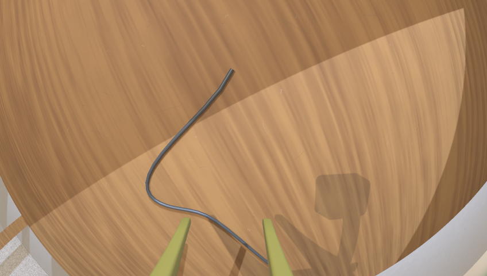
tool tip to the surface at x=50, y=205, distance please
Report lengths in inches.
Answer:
~10 inches
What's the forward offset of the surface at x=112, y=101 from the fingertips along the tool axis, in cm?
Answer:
~4 centimeters
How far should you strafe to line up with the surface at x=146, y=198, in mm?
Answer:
left: 78 millimeters
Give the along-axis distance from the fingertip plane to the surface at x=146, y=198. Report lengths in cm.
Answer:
~3 centimeters
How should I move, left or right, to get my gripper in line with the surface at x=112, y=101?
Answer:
left
